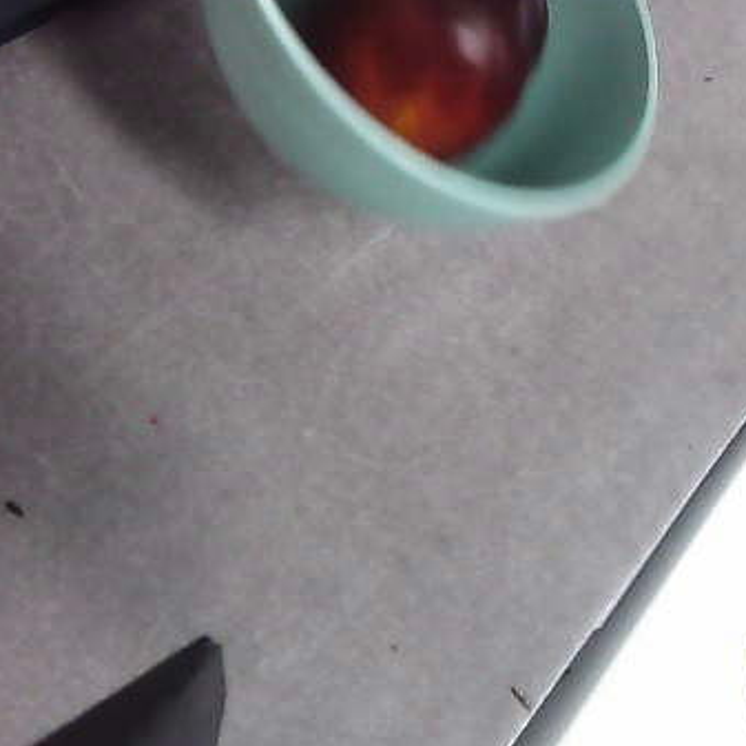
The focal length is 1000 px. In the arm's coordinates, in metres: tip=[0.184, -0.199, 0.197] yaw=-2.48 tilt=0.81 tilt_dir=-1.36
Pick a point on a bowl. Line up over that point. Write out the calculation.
Bowl: at (598, 98)
Going straight down, the gripper lands at: (226, 735)
Offset right in the picture ≈ 0.079 m
Offset up in the picture ≈ 0.178 m
Picture right, in the arm's axes = (cos(yaw), sin(yaw)) = (cos(-2.48), sin(-2.48)) = (-0.789, -0.614)
Picture up, in the arm's axes = (-sin(yaw), cos(yaw)) = (0.614, -0.789)
Move = offset right * picture right + offset up * picture up = 0.079 * (-0.789, -0.614) + 0.178 * (0.614, -0.789) = (0.047, -0.189) m
New position = tip + move = (0.184, -0.199) + (0.047, -0.189) = (0.231, -0.388) m
Length of the move = sqrt(0.047^2 + (-0.189)^2) = 0.195 m
Lined up already (within 0.02 m)? 0.195 >= 0.02, so no
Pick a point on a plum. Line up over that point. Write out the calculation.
Plum: at (432, 25)
Going straight down, the gripper lands at: (226, 735)
Offset right in the picture ≈ 0.021 m
Offset up in the picture ≈ 0.171 m
Picture right, in the arm's axes = (cos(yaw), sin(yaw)) = (cos(-2.48), sin(-2.48)) = (-0.789, -0.614)
Picture up, in the arm's axes = (-sin(yaw), cos(yaw)) = (0.614, -0.789)
Move = offset right * picture right + offset up * picture up = 0.021 * (-0.789, -0.614) + 0.171 * (0.614, -0.789) = (0.088, -0.148) m
New position = tip + move = (0.184, -0.199) + (0.088, -0.148) = (0.272, -0.347) m
Length of the move = sqrt(0.088^2 + (-0.148)^2) = 0.172 m
Lined up already (within 0.02 m)? 0.172 >= 0.02, so no
